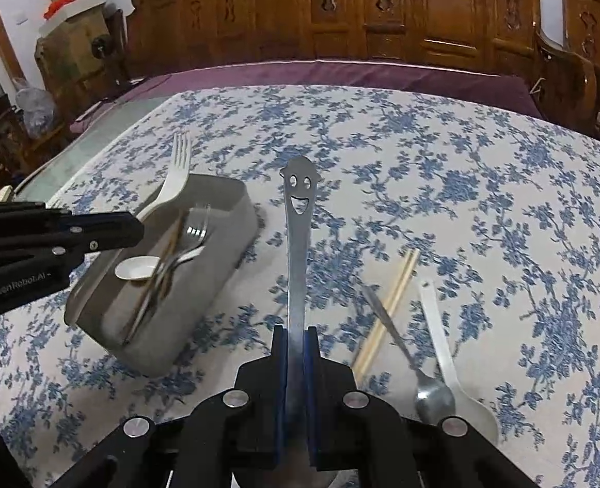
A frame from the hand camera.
Tell me if the spot at pixel [508, 419] is nearer to the camera than 0.1 m.
A. No
B. Yes
Answer: A.
Camera-to-spot at pixel [436, 438] range?
A. 0.041 m
B. 0.141 m
C. 0.093 m
D. 0.062 m
Answer: D.
The spot at pixel [436, 438] is how far from the spot at pixel [431, 50]?
A. 0.834 m
B. 1.240 m
Answer: B.
For my depth test, please say which of the spot at pixel [150, 486] and the spot at pixel [352, 473] is the farther object.
A. the spot at pixel [352, 473]
B. the spot at pixel [150, 486]
Answer: A.
How far away from the viewer does the spot at pixel [108, 422] sit?
A. 0.213 m
B. 0.302 m
Answer: A.
Let me check the distance from the spot at pixel [150, 486] to the spot at pixel [108, 422].
A. 0.236 m
B. 0.441 m
Answer: A.
